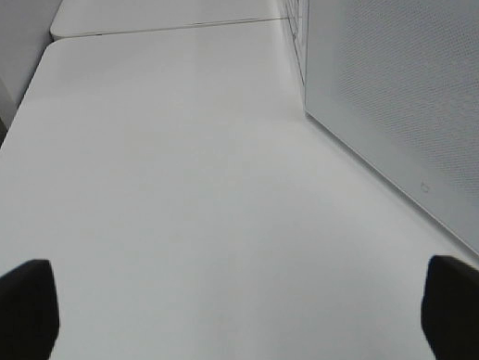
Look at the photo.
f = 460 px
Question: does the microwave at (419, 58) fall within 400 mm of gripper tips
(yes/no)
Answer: Yes

